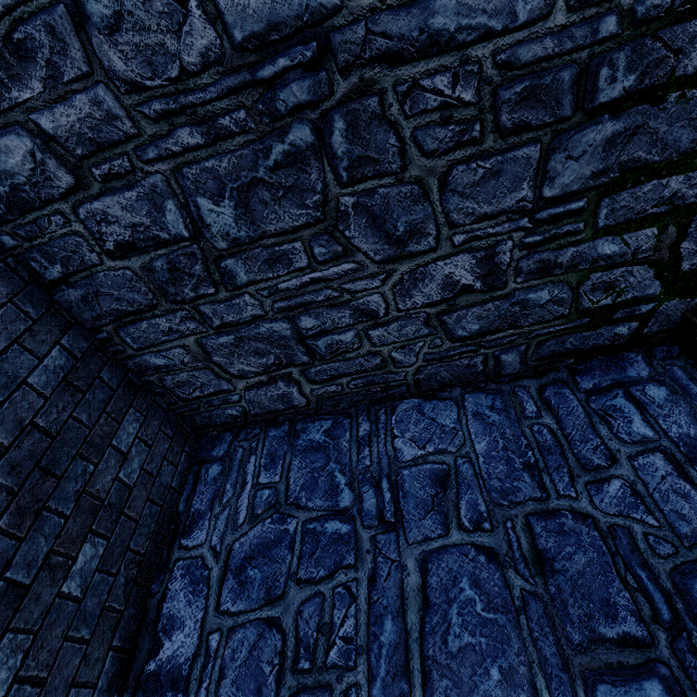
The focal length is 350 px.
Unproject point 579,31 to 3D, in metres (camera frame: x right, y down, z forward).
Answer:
(1.06, -1.46, 1.60)

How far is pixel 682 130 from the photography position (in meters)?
1.87

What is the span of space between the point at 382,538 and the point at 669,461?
6.59ft

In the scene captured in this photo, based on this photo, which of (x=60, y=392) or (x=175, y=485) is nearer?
(x=60, y=392)

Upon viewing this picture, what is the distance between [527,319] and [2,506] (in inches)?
143

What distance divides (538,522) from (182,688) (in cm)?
254

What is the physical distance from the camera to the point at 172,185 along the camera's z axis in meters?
2.02

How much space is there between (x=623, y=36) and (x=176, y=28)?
2046mm

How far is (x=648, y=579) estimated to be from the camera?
196 cm

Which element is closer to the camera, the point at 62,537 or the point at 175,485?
the point at 62,537

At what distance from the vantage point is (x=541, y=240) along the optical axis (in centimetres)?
229

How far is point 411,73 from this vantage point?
1692mm

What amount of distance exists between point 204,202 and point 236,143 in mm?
405

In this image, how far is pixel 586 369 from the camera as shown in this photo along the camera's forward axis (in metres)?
3.00

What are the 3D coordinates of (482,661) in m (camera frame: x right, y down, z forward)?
(0.74, 1.73, 1.92)

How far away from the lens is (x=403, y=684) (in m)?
1.95

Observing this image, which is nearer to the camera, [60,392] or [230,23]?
[230,23]

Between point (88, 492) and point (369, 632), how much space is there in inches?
83.2

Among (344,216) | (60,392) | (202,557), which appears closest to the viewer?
(344,216)

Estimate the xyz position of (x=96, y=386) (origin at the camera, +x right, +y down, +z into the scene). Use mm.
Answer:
(-1950, 291, 2695)

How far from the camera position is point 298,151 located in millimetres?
1915

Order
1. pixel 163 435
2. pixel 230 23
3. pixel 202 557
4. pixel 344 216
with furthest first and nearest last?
pixel 163 435, pixel 202 557, pixel 344 216, pixel 230 23

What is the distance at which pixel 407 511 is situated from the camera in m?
2.60
